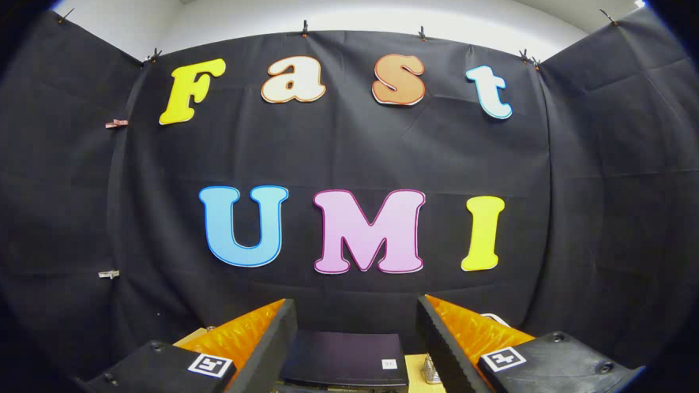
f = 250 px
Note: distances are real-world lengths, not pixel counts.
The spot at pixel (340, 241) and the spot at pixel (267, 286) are 310 millimetres apart.
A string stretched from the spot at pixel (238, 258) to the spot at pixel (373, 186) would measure 524 millimetres.
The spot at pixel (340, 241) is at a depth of 771 millimetres.
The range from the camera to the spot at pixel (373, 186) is 776 millimetres.
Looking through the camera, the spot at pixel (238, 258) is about 773 millimetres away.
